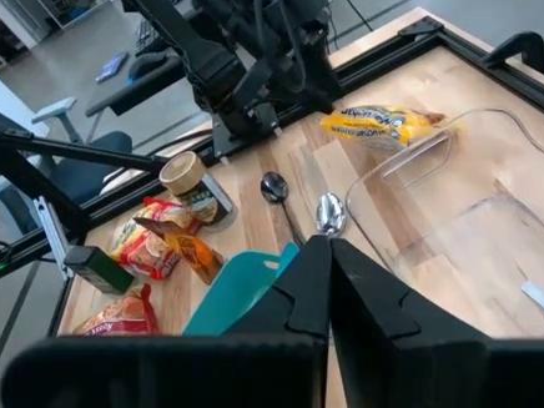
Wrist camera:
gripper aperture needed for the ramen packet at (384,126)? Report lengths in cm. Just the number.

5.3

So how far away from us is the metal spoon at (332,215) in this picture? Report lengths in cm. Just the number.

49.3

Measure the ramen packet at (384,126) for me, longest side. Report lengths in cm. Just the number.

13.7

